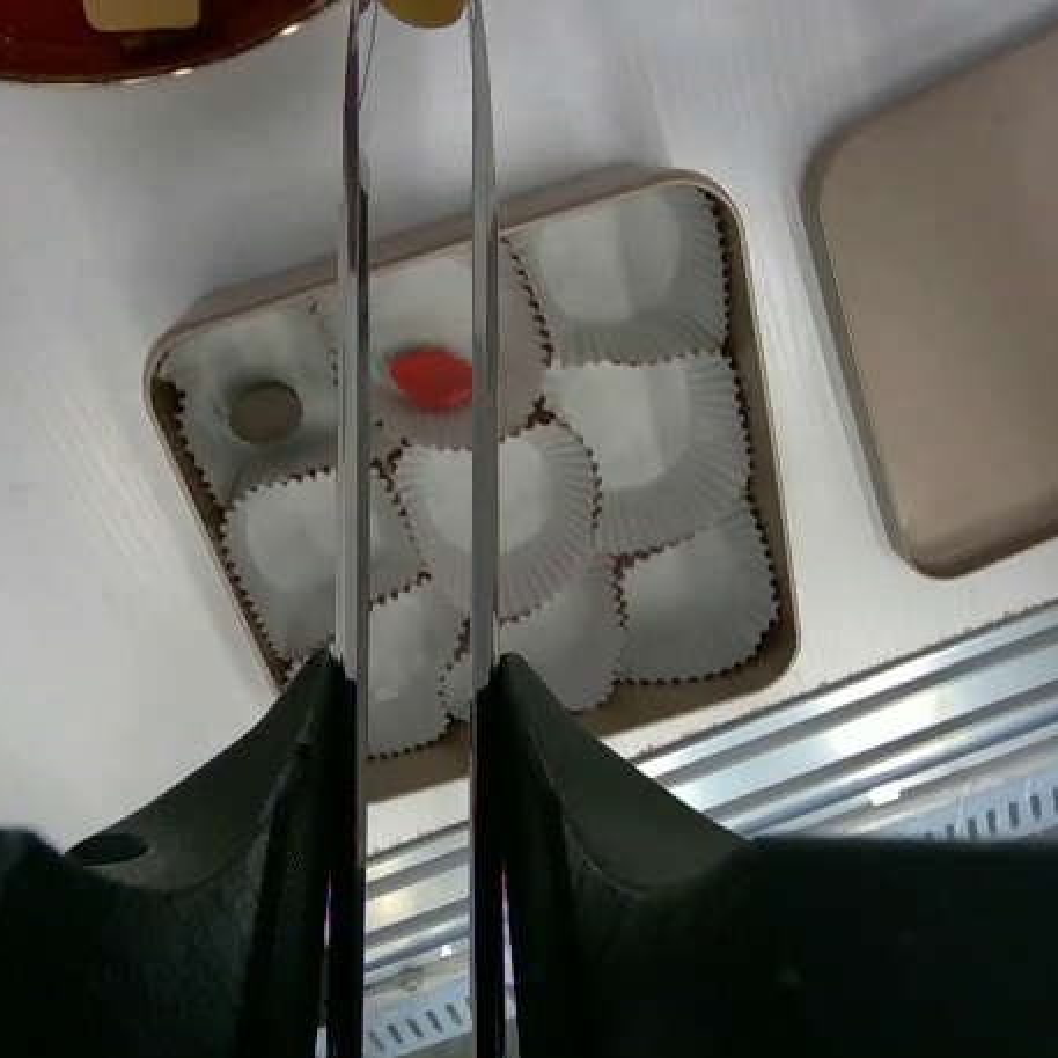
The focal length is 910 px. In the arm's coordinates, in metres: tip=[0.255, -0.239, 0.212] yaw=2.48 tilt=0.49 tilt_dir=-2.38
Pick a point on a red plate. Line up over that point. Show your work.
Red plate: at (15, 40)
Going straight down, the gripper lands at: (382, 417)
Error right in the picture ≈ -0.108 m
Error up in the picture ≈ 0.114 m
Picture right, in the arm's axes = (cos(yaw), sin(yaw)) = (cos(2.48), sin(2.48)) = (-0.789, 0.614)
Picture up, in the arm's axes = (-sin(yaw), cos(yaw)) = (-0.614, -0.789)
Move = error right · picture right + error up · picture up = -0.108 · (-0.789, 0.614) + 0.114 · (-0.614, -0.789) = (0.015, -0.156) m
New position = tip + move = (0.255, -0.239) + (0.015, -0.156) = (0.270, -0.395) m
Distance to move = √(0.015² + (-0.156)²) = 0.157 m
Lined up before moving (within 0.02 m)? 0.157 ≥ 0.02, so no
